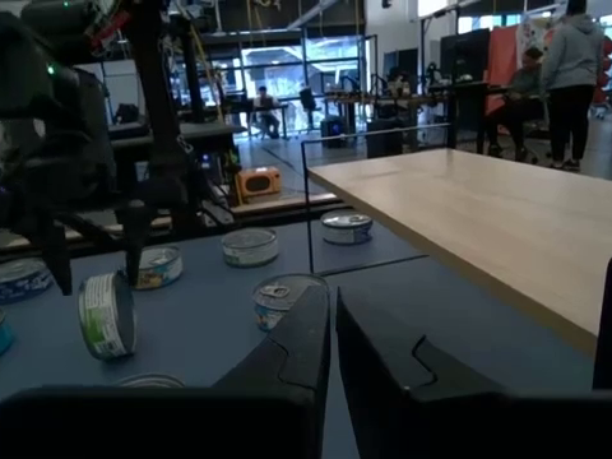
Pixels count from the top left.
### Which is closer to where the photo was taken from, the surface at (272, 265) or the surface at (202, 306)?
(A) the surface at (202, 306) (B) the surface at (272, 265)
A

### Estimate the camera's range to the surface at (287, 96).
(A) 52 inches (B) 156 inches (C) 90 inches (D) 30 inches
B

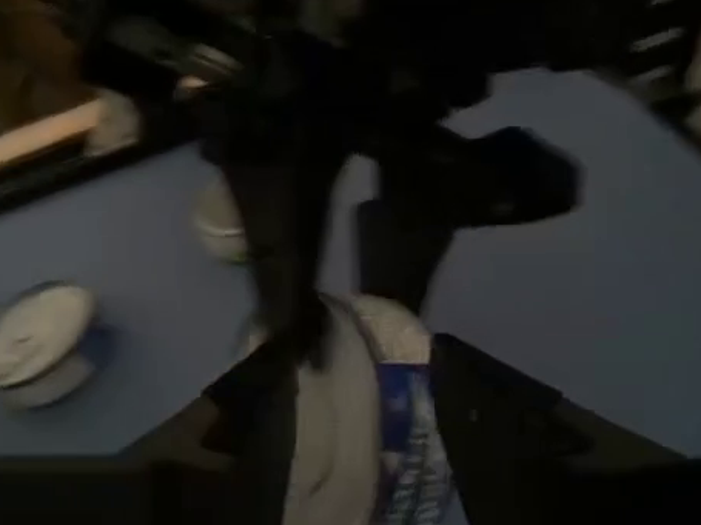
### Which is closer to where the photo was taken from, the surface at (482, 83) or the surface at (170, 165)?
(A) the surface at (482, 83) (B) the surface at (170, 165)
A

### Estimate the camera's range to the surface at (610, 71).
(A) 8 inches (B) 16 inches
B

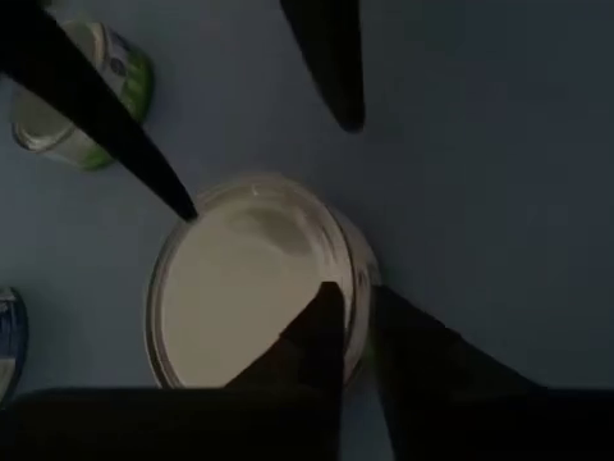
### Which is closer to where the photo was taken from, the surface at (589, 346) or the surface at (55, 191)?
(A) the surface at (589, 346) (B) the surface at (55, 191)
A

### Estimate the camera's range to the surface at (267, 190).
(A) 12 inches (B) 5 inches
B

